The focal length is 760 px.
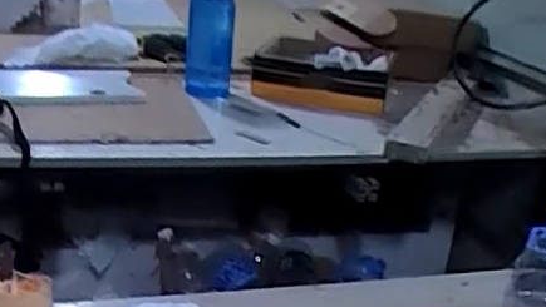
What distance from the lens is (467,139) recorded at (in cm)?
164.8

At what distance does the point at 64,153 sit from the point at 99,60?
0.698 metres

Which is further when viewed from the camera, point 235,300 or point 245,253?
point 245,253

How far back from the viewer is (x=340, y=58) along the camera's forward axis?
1.745 metres

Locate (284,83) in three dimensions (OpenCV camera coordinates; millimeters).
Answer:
(26, -167, 1819)

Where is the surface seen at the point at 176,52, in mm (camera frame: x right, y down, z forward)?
(-266, -280, 2096)

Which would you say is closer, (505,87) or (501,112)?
(501,112)

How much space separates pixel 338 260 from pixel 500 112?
1.725ft

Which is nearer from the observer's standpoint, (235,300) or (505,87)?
(235,300)

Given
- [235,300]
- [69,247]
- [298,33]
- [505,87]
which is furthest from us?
[298,33]

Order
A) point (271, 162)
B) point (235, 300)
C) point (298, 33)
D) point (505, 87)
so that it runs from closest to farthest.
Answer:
point (235, 300)
point (271, 162)
point (505, 87)
point (298, 33)

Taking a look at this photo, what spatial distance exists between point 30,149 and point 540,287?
0.915m

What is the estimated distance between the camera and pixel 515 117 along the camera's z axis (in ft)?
5.331

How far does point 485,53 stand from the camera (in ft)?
6.222

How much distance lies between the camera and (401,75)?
1.944 m

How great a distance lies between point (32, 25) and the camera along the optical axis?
2412 millimetres

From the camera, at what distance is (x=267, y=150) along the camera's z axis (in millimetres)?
1490

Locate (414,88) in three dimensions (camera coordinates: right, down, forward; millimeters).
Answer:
(369, -170, 2006)

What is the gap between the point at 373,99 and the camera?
172.4 cm

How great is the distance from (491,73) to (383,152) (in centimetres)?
62.2

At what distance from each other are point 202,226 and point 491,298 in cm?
104.7

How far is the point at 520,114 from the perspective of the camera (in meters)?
1.614

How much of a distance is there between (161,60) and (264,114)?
0.434 m
